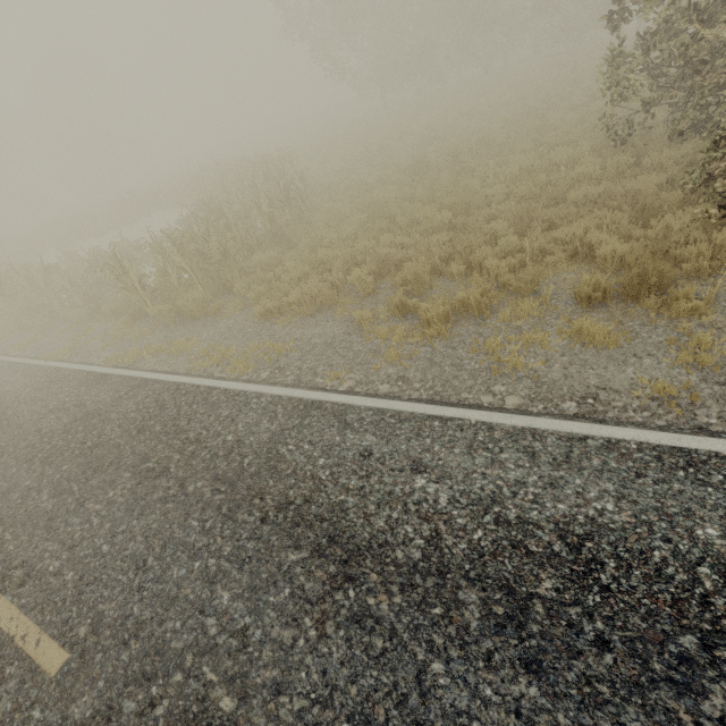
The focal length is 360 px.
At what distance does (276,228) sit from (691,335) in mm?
10658

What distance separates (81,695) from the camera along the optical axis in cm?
305

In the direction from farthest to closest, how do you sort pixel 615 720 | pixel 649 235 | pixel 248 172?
pixel 248 172 → pixel 649 235 → pixel 615 720

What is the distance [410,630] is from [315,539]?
3.86 ft

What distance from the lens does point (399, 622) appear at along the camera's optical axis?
9.27ft

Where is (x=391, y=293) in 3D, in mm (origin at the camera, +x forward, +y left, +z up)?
(7422, -591, 1426)

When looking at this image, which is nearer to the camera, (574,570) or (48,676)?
(574,570)

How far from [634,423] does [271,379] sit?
16.5 ft

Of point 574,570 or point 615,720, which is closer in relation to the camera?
point 615,720

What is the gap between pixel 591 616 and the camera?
8.36ft

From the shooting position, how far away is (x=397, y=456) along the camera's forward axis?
407 centimetres

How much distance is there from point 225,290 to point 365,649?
9390 mm

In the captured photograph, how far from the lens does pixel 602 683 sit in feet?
7.47

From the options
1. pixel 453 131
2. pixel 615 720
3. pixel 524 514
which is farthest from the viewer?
pixel 453 131

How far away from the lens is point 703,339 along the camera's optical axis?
418 centimetres

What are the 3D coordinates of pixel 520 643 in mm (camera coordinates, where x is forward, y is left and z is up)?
(2533, -1096, -1959)

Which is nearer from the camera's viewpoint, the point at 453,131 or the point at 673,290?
the point at 673,290

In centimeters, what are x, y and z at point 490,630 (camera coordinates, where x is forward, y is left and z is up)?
(264, -93, -194)

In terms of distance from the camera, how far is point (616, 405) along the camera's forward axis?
3994 millimetres

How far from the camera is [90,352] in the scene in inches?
376

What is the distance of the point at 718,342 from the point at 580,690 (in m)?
4.16

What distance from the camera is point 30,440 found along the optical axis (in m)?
6.50

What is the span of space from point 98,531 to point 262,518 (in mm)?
2215
